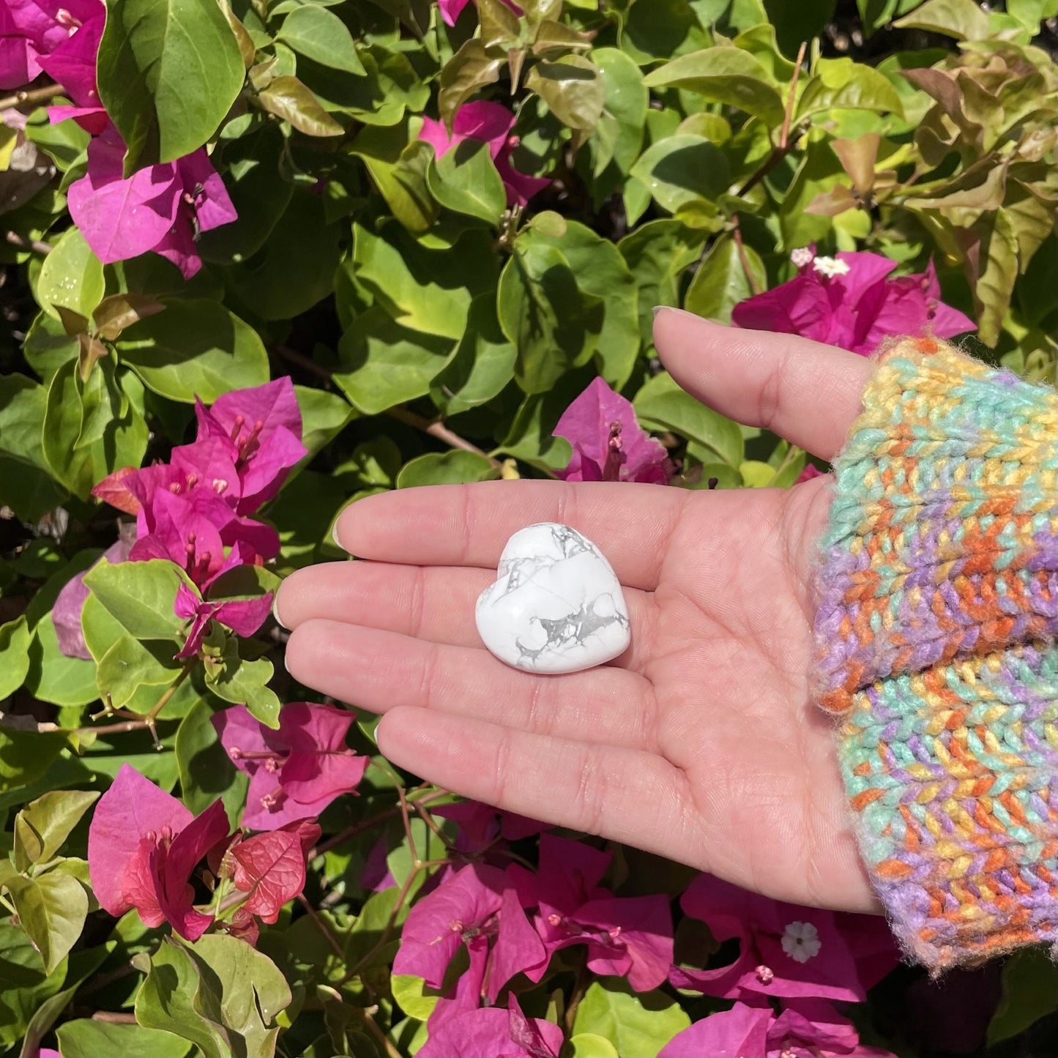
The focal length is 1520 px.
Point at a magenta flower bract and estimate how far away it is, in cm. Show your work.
Position in the image: (851, 304)
Opposite edges: (735, 306), (972, 321)
Span in pixels = √((972 − 735)² + (321 − 306)²) = 237 px
Physical span ≈ 5.0 cm
Depth = focal length × physical span ÷ span in pixels = 1520 × 5.0 ÷ 237 = 32.1 cm
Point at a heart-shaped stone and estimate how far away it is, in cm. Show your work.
Position in the image: (553, 603)
Opposite edges: (507, 542), (600, 663)
Span in pixels = √((600 − 507)² + (663 − 542)²) = 153 px
Physical span ≈ 3.2 cm
Depth = focal length × physical span ÷ span in pixels = 1520 × 3.2 ÷ 153 = 31.8 cm
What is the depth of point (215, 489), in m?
0.30
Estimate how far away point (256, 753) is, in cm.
30.5
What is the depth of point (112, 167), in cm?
29.1
